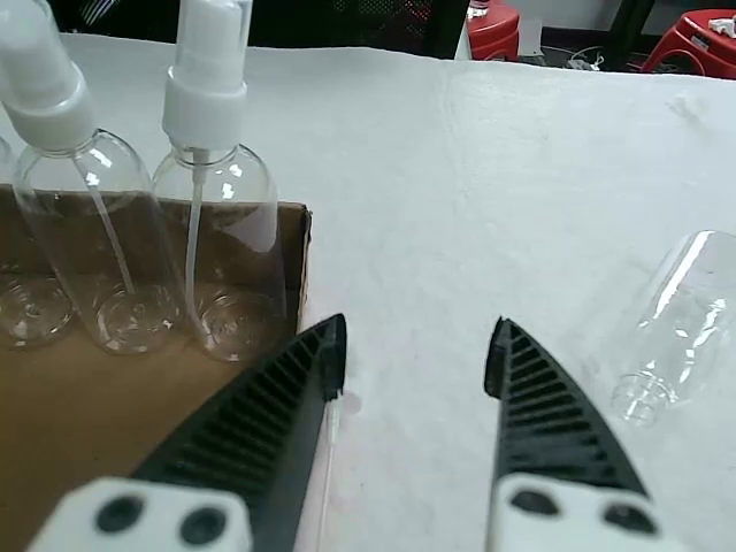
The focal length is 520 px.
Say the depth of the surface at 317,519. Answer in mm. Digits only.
190

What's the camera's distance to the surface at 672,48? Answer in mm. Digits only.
1256

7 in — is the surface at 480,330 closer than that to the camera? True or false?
false

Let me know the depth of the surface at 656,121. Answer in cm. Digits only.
43.0

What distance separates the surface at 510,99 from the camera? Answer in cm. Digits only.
43.1

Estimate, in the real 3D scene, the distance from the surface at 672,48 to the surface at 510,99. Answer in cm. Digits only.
109.8

